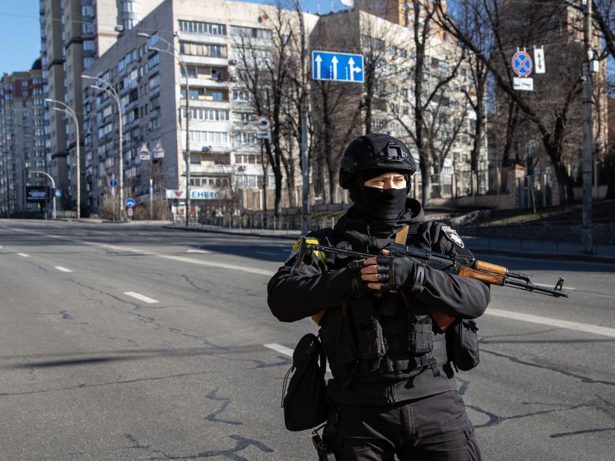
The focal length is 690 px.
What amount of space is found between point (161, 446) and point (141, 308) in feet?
21.0

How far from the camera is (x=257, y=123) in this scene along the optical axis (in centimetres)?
3427

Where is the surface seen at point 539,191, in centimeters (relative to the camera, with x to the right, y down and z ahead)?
(1113, -186, 3384)

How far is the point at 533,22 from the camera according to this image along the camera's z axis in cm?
2822

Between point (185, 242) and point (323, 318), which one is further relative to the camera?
point (185, 242)

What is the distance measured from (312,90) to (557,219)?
74.2 ft

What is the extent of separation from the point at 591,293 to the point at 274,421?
27.8 feet

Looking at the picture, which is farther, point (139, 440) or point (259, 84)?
point (259, 84)

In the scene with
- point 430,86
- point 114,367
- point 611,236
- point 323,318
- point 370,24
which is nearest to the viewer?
point 323,318

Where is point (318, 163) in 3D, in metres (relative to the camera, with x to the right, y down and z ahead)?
(0.79, -5.06, 52.50)

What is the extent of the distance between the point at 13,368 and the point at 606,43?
2523 cm

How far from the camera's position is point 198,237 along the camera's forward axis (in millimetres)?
35442

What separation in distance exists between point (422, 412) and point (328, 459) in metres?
0.40

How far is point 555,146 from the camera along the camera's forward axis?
101 ft

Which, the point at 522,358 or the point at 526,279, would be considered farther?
the point at 522,358

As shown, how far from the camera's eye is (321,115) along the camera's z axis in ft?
155

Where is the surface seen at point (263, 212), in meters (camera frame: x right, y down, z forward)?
(-3.19, -1.26, 49.91)

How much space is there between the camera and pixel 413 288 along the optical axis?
2.47 meters

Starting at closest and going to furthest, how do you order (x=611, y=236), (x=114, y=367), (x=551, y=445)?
1. (x=551, y=445)
2. (x=114, y=367)
3. (x=611, y=236)

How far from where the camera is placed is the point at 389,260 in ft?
8.13

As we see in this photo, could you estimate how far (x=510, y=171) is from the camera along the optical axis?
35.2m

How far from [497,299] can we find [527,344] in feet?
12.4

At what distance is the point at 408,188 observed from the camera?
2.88 m
